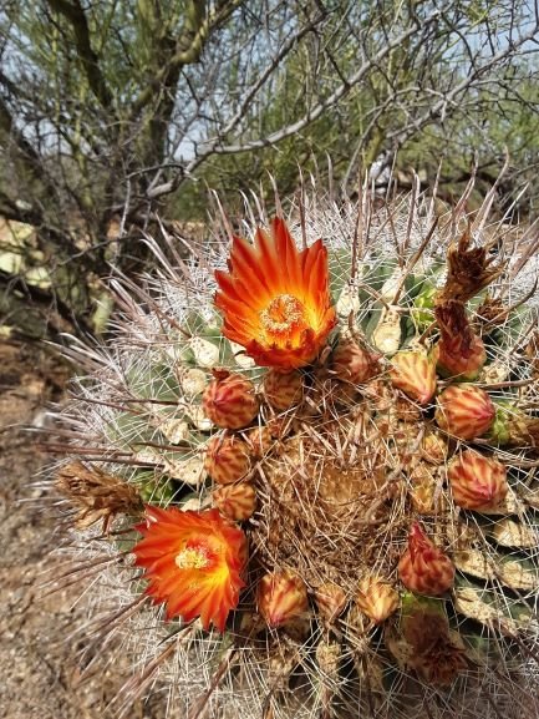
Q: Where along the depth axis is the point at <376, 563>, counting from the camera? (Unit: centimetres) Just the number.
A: 47
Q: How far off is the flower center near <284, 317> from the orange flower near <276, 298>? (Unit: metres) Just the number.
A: 0.01
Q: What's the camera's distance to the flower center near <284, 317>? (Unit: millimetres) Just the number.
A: 461
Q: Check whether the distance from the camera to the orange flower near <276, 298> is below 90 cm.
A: yes
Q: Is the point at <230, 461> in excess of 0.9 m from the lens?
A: no
